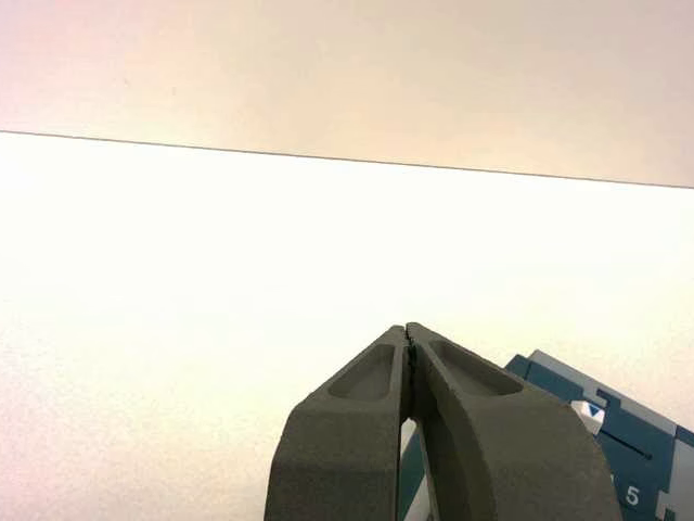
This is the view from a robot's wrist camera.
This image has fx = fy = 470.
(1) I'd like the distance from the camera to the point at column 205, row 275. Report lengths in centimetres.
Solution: 41.5 centimetres
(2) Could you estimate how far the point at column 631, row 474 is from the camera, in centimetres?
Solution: 26.4 centimetres
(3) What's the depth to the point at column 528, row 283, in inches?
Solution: 17.4 inches
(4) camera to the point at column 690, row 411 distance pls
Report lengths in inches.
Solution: 15.0 inches
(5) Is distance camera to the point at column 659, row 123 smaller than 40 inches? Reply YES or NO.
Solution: YES
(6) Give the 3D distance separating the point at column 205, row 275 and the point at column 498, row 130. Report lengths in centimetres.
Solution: 32.0 centimetres
